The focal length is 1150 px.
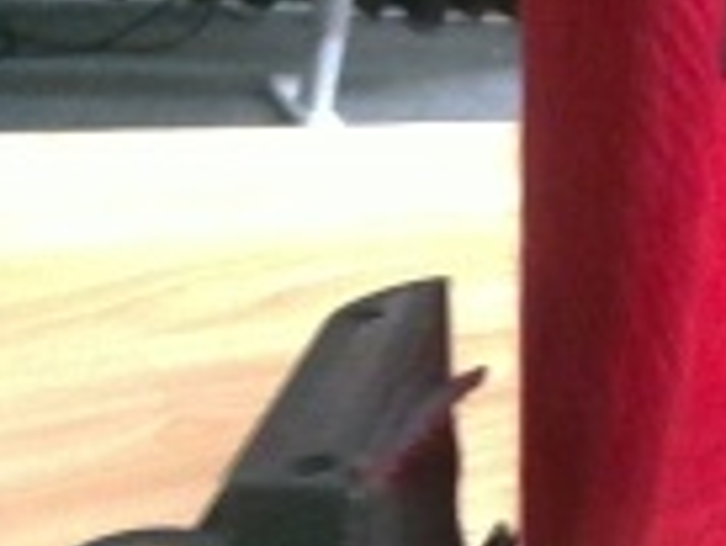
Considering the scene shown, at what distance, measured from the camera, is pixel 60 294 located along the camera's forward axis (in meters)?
0.403

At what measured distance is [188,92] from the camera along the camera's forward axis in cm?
196.4

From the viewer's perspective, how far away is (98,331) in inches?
15.35

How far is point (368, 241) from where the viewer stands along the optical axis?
475 millimetres

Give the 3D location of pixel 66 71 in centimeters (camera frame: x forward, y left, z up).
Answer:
(195.1, 44.7, 31.1)

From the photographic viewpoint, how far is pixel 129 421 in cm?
35.3

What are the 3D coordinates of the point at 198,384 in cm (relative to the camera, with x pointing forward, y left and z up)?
(37.5, 4.9, -3.5)

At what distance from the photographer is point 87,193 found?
1.523 feet

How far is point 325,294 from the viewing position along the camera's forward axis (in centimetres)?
43.5

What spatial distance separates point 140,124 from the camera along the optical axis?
1832 millimetres

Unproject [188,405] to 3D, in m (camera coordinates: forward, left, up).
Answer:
(0.364, 0.050, -0.041)

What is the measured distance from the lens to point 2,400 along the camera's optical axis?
0.353m
